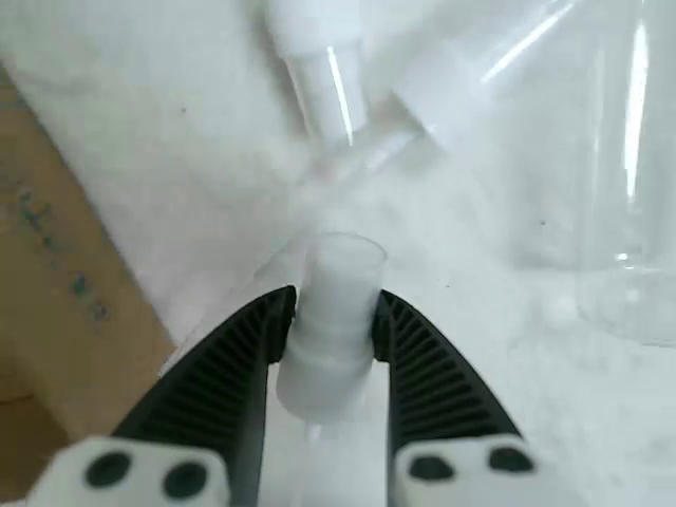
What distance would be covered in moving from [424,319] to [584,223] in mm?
63

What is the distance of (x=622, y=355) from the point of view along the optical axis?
164mm

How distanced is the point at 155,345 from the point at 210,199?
58mm

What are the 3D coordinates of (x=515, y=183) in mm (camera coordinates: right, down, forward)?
(50, -21, 141)

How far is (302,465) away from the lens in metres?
0.19

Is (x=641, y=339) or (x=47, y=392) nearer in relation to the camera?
(x=47, y=392)

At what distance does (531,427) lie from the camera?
6.98 inches

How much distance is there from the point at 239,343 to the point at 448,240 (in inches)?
2.89

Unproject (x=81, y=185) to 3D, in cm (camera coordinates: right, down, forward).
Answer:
(-8.5, -2.2, 15.3)

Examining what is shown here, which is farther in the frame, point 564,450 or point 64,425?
point 564,450

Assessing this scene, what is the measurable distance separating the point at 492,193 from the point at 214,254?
91 mm

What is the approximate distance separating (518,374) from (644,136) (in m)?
0.09

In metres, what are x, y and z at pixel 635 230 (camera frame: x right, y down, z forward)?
(0.088, -0.007, 0.146)

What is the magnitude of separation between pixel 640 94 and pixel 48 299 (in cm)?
17.0

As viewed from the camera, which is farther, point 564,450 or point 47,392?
point 564,450

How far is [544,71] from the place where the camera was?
128 mm

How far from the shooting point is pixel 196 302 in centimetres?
16.7

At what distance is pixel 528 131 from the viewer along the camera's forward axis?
0.14 metres

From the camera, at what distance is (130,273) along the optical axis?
0.17 meters

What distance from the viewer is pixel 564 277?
0.15m

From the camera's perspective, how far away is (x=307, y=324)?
128mm
